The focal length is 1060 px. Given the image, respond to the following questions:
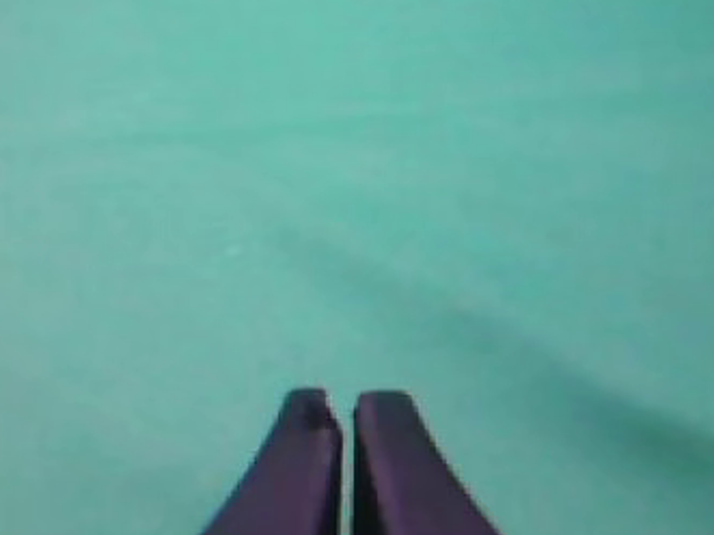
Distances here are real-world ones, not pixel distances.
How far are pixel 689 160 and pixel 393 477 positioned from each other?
26.9 centimetres

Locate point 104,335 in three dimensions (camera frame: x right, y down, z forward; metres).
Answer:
(-0.071, 0.019, 0.301)

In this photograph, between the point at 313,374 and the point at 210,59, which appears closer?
the point at 313,374

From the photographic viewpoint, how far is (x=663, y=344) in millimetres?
290

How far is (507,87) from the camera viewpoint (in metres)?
0.369

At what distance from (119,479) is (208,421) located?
2.6 cm

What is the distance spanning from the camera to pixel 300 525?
0.290 feet

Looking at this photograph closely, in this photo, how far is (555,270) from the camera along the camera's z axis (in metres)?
0.310

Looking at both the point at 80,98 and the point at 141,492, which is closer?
the point at 141,492

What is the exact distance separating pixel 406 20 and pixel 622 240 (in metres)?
0.136

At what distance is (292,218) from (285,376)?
2.35 inches

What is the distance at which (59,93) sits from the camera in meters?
0.378

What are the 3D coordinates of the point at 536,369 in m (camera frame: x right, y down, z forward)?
(0.047, 0.027, 0.286)

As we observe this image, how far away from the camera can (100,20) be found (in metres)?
0.411

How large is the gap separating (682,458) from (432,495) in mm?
189

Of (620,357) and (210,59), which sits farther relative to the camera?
(210,59)

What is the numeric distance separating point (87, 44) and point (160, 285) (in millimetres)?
134

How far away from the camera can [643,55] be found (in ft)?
1.238

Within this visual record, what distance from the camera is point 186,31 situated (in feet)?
1.320

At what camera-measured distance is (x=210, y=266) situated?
0.316 m

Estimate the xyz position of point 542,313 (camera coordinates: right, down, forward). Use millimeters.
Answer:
(52, 13, 299)
